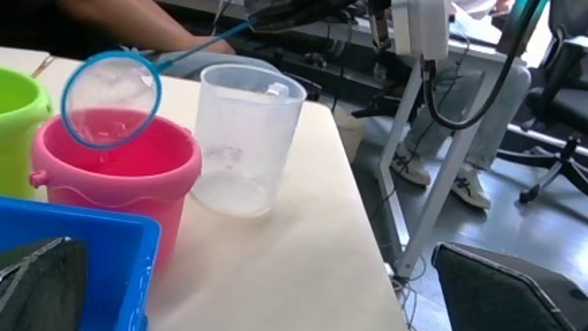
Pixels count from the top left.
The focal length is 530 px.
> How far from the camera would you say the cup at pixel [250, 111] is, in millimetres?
392 mm.
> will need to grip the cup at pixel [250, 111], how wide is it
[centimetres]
7.8 cm.
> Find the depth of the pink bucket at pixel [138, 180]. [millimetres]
308 mm.
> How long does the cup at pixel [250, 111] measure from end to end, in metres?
0.123 m.
